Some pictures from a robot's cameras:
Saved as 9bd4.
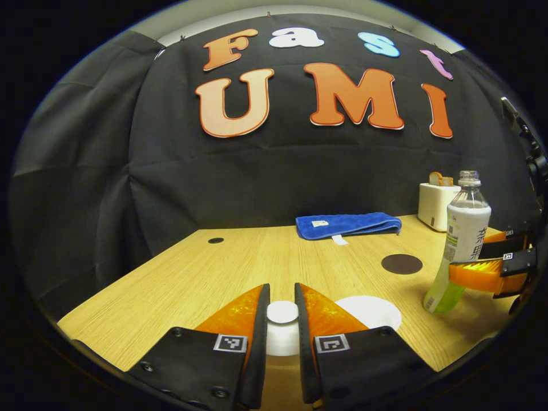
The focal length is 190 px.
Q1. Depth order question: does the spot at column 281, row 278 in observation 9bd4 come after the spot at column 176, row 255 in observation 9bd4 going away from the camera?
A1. No

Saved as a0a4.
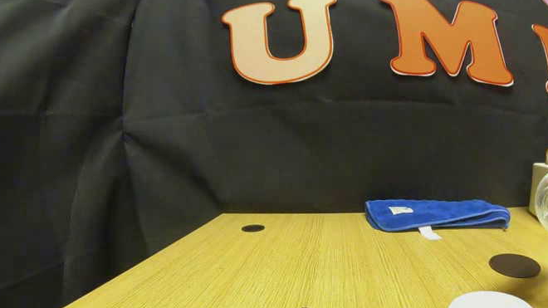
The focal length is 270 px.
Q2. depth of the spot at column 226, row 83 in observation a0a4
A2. 692 millimeters

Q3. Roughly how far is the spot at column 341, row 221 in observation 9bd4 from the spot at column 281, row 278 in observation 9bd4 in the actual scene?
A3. 352 millimeters

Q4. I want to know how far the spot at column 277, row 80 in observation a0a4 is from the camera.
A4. 673 millimeters

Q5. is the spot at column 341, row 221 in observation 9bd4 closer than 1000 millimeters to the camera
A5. Yes

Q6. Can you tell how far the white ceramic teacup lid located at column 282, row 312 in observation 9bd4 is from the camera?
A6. 100 millimeters

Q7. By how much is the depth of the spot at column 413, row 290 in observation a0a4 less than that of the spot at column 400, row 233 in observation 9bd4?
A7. 206 millimeters

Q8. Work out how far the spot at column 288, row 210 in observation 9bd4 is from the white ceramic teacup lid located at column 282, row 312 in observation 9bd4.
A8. 602 millimeters

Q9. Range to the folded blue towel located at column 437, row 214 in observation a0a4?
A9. 545 millimeters

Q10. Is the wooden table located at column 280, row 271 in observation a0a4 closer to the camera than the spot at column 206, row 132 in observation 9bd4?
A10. Yes

